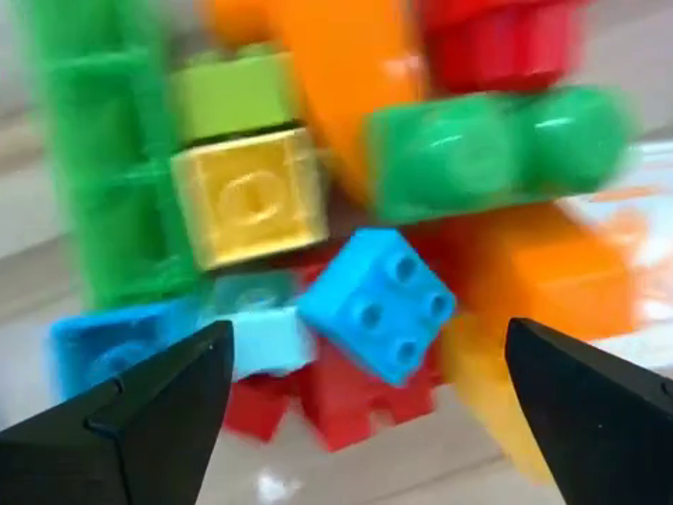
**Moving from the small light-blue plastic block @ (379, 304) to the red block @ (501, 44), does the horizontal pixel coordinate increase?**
yes

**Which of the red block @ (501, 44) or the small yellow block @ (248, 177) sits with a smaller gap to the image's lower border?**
the small yellow block

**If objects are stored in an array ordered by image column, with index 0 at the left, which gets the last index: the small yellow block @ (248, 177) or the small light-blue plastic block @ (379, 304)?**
the small light-blue plastic block

